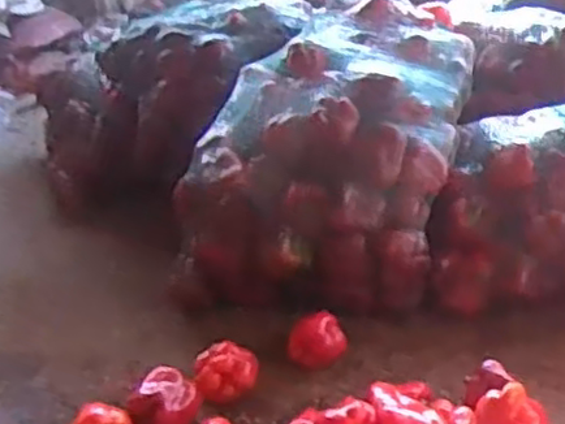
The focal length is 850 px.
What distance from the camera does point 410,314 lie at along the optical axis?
149.1 centimetres

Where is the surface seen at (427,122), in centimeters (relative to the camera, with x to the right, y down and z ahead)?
(27.1, -16.7, 157.0)

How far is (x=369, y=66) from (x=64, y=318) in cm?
72.3

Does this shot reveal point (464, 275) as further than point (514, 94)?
No

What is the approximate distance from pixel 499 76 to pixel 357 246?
24.90 inches

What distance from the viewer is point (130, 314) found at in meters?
1.634

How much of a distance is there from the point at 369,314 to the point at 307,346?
0.129 m

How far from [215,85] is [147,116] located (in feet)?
0.516

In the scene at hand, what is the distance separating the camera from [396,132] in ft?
4.960

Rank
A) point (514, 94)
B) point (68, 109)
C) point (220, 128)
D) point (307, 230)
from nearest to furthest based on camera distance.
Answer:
point (307, 230) → point (220, 128) → point (514, 94) → point (68, 109)

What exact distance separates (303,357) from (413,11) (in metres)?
0.784

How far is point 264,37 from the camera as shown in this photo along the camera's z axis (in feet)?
6.381

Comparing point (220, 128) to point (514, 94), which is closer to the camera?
point (220, 128)

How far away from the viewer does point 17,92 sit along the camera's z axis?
8.817 feet

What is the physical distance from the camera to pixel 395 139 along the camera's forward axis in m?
1.514

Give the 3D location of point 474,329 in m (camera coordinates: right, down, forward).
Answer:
(0.338, 0.208, 1.469)

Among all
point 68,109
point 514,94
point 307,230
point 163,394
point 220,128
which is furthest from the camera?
point 68,109

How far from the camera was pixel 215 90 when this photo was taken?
1876 mm

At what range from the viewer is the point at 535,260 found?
1.486 m

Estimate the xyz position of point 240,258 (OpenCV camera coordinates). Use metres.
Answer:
(-0.074, 0.084, 1.570)

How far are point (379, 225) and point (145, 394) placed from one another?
1.607ft

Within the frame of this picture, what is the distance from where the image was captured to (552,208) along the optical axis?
1.509 metres

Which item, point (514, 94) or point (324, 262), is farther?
point (514, 94)
